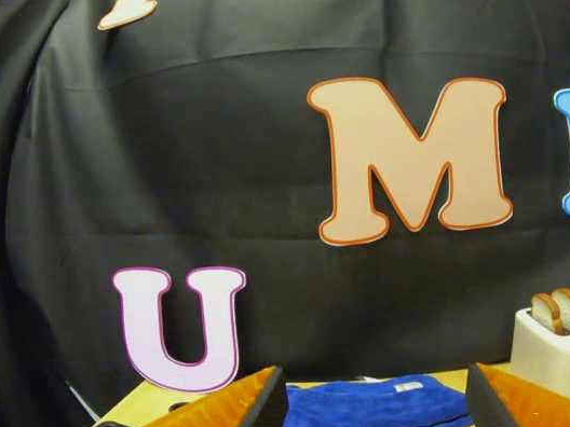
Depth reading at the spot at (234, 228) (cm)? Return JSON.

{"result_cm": 60.0}

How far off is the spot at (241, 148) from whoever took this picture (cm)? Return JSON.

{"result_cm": 59.0}

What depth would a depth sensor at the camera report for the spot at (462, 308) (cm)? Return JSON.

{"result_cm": 55.0}

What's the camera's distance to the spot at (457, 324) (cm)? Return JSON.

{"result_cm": 55.4}

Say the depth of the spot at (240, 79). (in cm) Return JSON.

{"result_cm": 58.8}

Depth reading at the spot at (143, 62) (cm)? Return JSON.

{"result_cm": 62.4}

